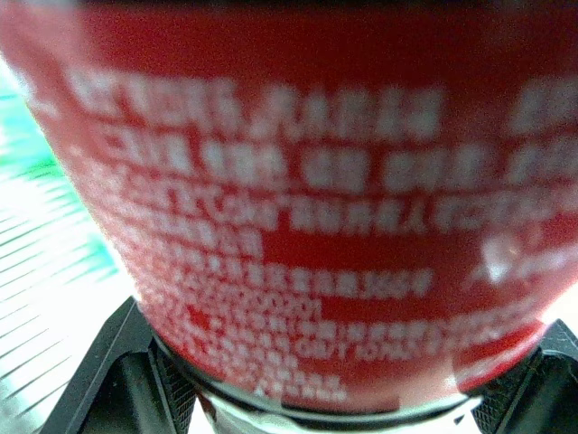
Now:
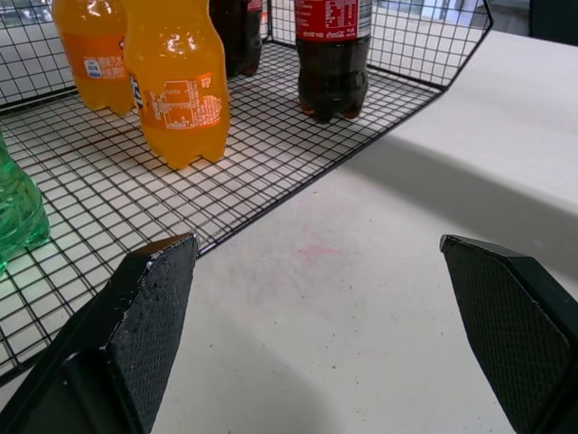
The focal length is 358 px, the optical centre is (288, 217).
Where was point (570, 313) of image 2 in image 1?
on the gripper
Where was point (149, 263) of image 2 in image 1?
on the gripper
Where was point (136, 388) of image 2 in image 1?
on the gripper
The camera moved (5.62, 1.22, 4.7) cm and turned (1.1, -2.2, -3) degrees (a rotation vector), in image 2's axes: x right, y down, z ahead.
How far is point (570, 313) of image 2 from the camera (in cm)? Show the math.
Same point in image 1: it moves with the camera, so can't triangulate
Depth by eye ≈ 6.1 cm
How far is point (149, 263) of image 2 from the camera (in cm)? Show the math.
Same point in image 1: it moves with the camera, so can't triangulate
Depth by eye ≈ 7.5 cm
